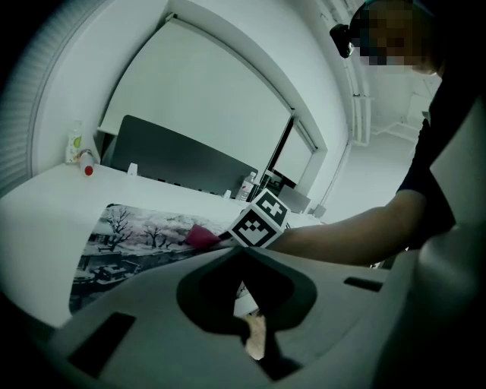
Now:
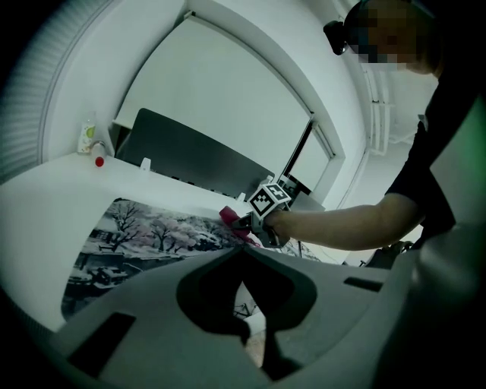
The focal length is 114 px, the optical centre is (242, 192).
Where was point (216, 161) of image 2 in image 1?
[200, 161]
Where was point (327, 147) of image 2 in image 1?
[309, 140]
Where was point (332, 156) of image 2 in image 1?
[314, 150]
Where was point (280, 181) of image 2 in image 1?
[265, 176]
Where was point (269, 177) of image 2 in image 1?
[252, 173]
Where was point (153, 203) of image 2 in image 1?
[143, 205]
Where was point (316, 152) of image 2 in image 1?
[298, 146]
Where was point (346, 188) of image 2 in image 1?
[331, 180]
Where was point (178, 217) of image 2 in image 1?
[167, 217]
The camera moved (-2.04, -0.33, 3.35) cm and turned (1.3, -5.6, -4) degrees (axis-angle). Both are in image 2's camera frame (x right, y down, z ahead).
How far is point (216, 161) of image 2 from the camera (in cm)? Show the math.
Match in image 1: (200, 161)
Lens distortion: small
Corrected for the turn = (200, 161) rotated by (-1.3, 5.6, 4) degrees = (215, 162)
Parallax in x = 215 - 216 = -1 px, too small to triangulate
Depth ≈ 55.1 cm
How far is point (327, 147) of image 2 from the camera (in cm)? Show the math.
Match in image 1: (309, 140)
Lens distortion: too large to triangulate
Depth ≈ 126.3 cm
